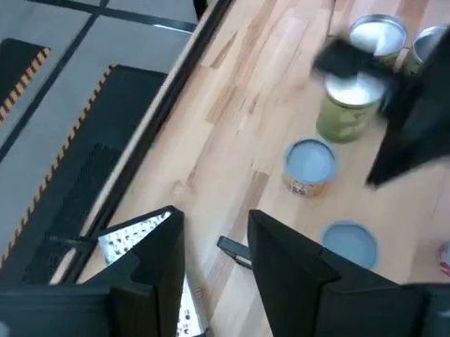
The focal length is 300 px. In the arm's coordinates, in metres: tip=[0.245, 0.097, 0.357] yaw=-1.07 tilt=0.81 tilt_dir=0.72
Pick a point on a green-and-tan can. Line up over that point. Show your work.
Green-and-tan can: at (354, 94)
Going straight down, the gripper lands at: (253, 290)
Offset right in the picture ≈ 0.143 m
Offset up in the picture ≈ 0.205 m
Picture right, in the arm's axes = (cos(yaw), sin(yaw)) = (cos(-1.07), sin(-1.07)) = (0.480, -0.877)
Picture up, in the arm's axes = (-sin(yaw), cos(yaw)) = (0.877, 0.480)
Move = offset right × picture right + offset up × picture up = 0.143 × (0.480, -0.877) + 0.205 × (0.877, 0.480) = (0.248, -0.027) m
Target = tip + move = (0.245, 0.097) + (0.248, -0.027) = (0.493, 0.070) m
Length of the move = √(0.248² + (-0.027)²) = 0.249 m
Lined up before the move (within 0.02 m)? 0.249 ≥ 0.02, so no
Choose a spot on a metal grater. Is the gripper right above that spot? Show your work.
Metal grater: at (116, 242)
Going straight down, the gripper lands at: (253, 290)
Offset right in the picture ≈ -0.187 m
Offset up in the picture ≈ 0.063 m
Picture right, in the arm's axes = (cos(yaw), sin(yaw)) = (cos(-1.07), sin(-1.07)) = (0.480, -0.877)
Picture up, in the arm's axes = (-sin(yaw), cos(yaw)) = (0.877, 0.480)
Move = offset right × picture right + offset up × picture up = -0.187 × (0.480, -0.877) + 0.063 × (0.877, 0.480) = (-0.035, 0.194) m
Target = tip + move = (0.245, 0.097) + (-0.035, 0.194) = (0.210, 0.291) m
Length of the move = √((-0.035)² + 0.194²) = 0.197 m
Lined up (within 0.02 m)? 0.197 ≥ 0.02, so no
